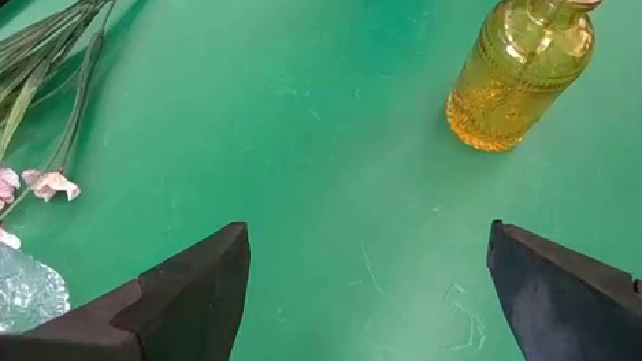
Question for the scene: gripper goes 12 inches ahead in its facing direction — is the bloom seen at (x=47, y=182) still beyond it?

No.

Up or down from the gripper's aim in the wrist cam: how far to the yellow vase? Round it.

1 inch up.

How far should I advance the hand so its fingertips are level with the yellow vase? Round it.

~6 inches.

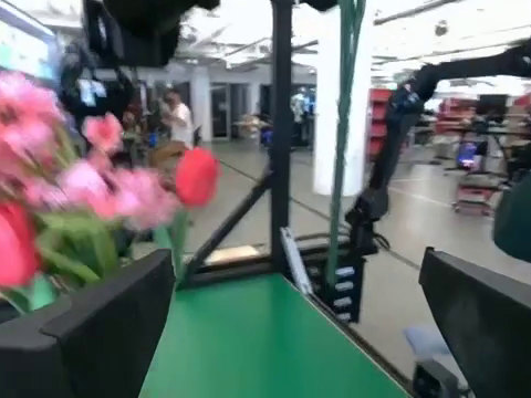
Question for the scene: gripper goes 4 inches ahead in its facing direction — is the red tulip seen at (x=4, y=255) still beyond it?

No.

